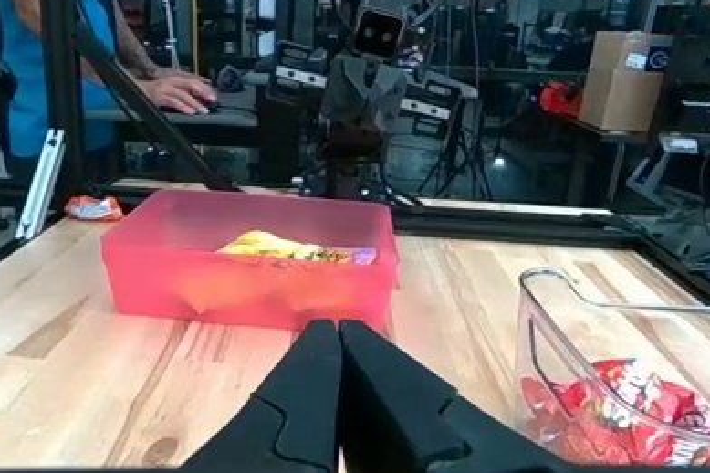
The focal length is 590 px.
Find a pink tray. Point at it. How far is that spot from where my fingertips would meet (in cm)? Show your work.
Where the fingertips would meet: pixel (344, 344), depth ~ 10.9 cm
Pink tray: pixel (176, 280), depth ~ 49.9 cm
Ahead = object depth - fingertip depth = 49.9 - 10.9 = 39.0 cm
Right of the fingertips ~ -10.4 cm
Down from the fingertips ~ 1.3 cm
Total distance = sqrt(ahead**2 + right**2 + down**2) = sqrt(39.0**2 + (-10.4)**2 + 1.3**2) = 40.4 cm
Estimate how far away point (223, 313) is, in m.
0.506
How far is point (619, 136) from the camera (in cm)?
224.3
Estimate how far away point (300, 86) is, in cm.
58.5
